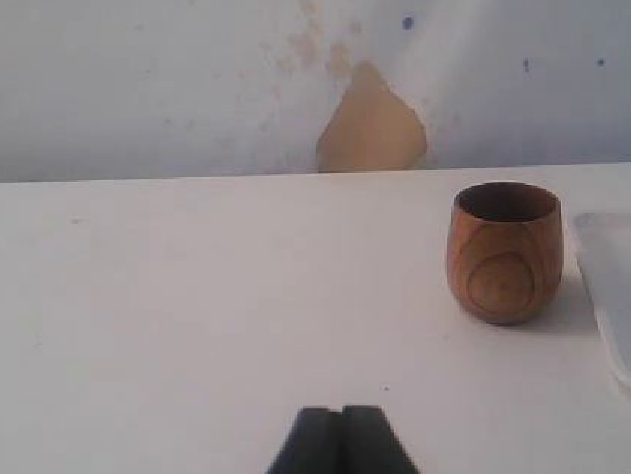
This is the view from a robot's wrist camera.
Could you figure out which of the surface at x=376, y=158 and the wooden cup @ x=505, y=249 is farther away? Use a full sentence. Comparing the surface at x=376, y=158 with the wooden cup @ x=505, y=249, the object at greater depth is the surface at x=376, y=158.
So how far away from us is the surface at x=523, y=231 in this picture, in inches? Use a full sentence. Looking through the camera, the surface at x=523, y=231 is about 15.1 inches away.
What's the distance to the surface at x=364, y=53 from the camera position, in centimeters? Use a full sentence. From the viewpoint of this photo, the surface at x=364, y=53 is 60.5 centimeters away.
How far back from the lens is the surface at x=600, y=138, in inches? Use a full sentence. In this image, the depth of the surface at x=600, y=138 is roughly 24.5 inches.
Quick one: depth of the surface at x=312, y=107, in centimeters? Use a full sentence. The range from the camera to the surface at x=312, y=107 is 62.9 centimeters.
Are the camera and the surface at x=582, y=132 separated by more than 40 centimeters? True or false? true
